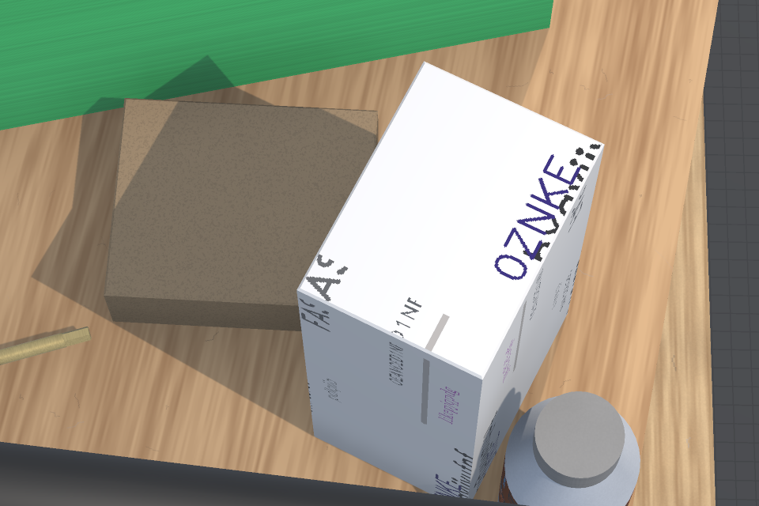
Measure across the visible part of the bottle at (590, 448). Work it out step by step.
True size ≈ 4.5 cm
Opposite edges: (507, 448), (638, 448)
Size in the image = 638 − 507 = 131 px
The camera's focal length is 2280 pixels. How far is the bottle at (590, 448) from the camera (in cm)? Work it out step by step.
Depth = focal length × true size ÷ size in the image = 2280 × 4.5 ÷ 131 = 78.3 cm
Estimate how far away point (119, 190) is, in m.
0.863
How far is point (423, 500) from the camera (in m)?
0.573
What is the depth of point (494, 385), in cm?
73.7
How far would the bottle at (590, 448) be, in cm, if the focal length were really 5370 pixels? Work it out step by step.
Depth = focal length × true size ÷ size in the image = 5370 × 4.5 ÷ 131 = 184.5 cm
